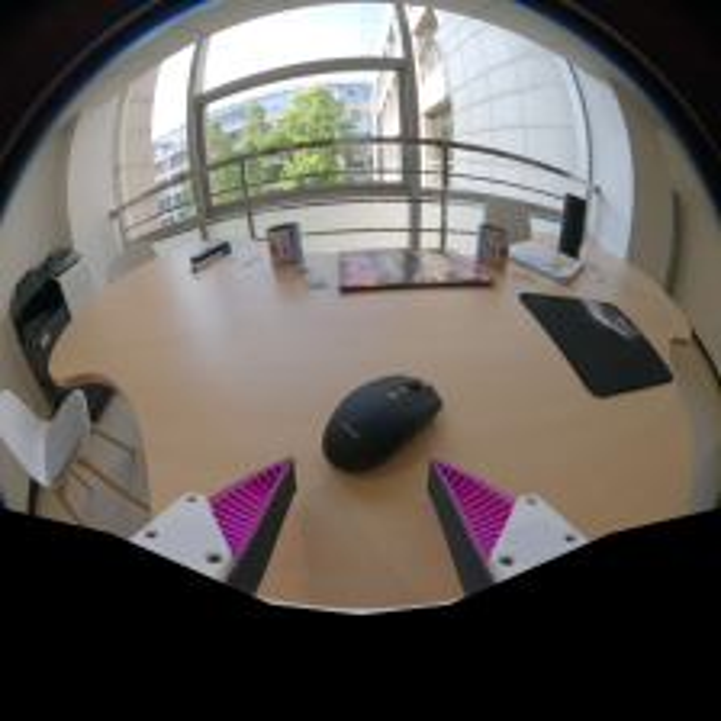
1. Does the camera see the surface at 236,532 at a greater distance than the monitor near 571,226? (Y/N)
N
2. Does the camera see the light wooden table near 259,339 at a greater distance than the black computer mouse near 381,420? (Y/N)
Y
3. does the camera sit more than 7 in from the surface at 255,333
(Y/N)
Y
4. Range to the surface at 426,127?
about 130.0 cm
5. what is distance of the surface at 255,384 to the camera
about 28.8 cm
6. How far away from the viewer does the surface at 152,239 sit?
about 172.7 cm
